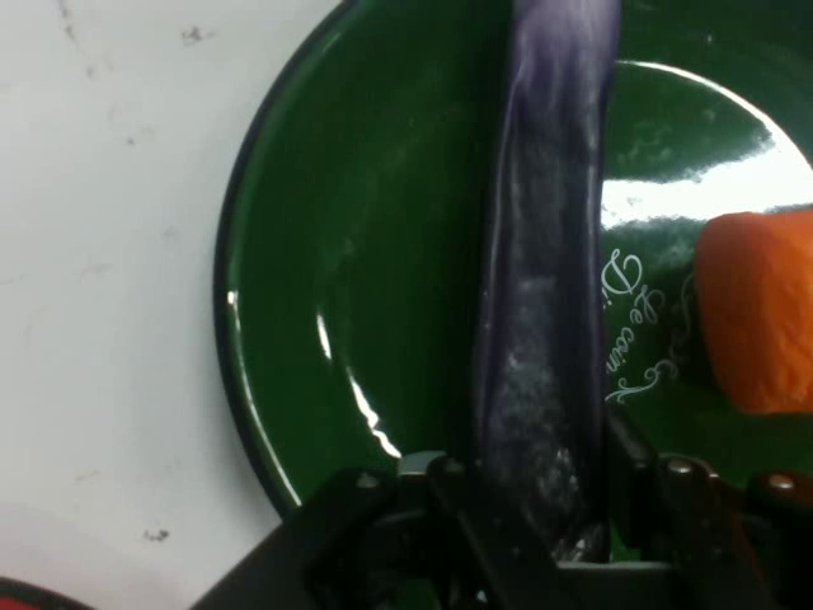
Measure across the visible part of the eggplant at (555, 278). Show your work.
Actual size ≈ 2.7 cm
Endpoints: (483, 277), (598, 280)
Apparent size = √((598 - 483)² + (280 - 277)²) = 115 px
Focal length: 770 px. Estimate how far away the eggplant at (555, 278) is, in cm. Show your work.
Distance = focal length × actual size / apparent size = 770 × 2.7 / 115 = 18.1 cm
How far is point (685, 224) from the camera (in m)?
0.23
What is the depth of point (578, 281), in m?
0.18
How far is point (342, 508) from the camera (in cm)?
12.4
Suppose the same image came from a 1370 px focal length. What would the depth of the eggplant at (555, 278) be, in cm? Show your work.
Distance = focal length × actual size / apparent size = 1370 × 2.7 / 115 = 32.2 cm
